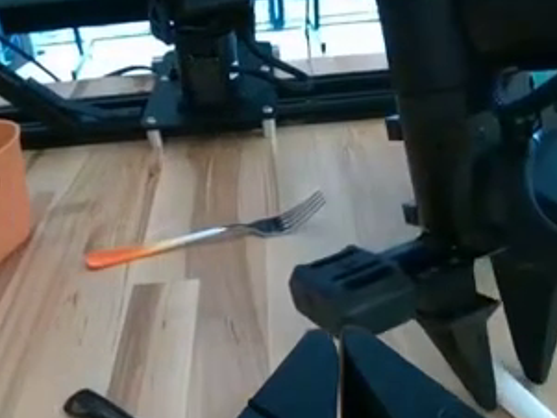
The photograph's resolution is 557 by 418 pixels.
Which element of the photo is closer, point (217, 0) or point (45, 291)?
point (45, 291)

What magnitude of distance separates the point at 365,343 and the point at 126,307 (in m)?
0.304

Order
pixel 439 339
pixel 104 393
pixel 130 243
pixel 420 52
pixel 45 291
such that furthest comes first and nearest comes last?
pixel 130 243 → pixel 45 291 → pixel 104 393 → pixel 439 339 → pixel 420 52

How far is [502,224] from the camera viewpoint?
239mm

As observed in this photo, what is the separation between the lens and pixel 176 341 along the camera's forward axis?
348mm

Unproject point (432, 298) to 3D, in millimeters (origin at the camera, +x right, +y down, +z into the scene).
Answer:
(65, 38, 254)

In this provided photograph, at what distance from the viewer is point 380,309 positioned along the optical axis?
238 mm

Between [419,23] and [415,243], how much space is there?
9.6 cm

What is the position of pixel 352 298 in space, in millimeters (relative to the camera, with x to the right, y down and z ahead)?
(30, 36, 239)

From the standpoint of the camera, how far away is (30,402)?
31.6 centimetres

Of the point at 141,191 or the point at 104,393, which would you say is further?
the point at 141,191

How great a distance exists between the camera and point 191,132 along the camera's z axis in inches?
22.29

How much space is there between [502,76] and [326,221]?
0.231 m

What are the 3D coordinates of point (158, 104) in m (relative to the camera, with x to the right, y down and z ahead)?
(-0.116, -0.100, 0.586)

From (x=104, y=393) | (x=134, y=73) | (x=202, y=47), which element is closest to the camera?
(x=104, y=393)

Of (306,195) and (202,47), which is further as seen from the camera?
(202,47)

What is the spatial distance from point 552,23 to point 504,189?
7.3 cm

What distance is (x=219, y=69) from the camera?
0.559 metres

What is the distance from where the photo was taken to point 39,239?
17.67 inches

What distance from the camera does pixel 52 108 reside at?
1.893 feet

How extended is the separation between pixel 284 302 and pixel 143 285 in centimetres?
9.6

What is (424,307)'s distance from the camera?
25.5 centimetres

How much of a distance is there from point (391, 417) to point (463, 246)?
19.8cm
